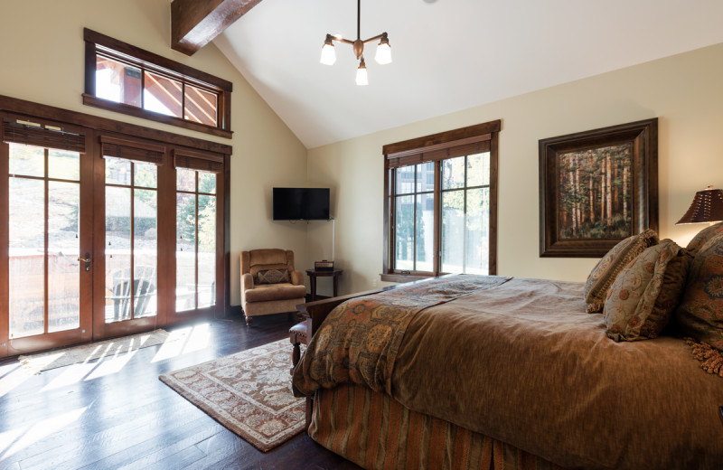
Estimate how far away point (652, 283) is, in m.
1.154
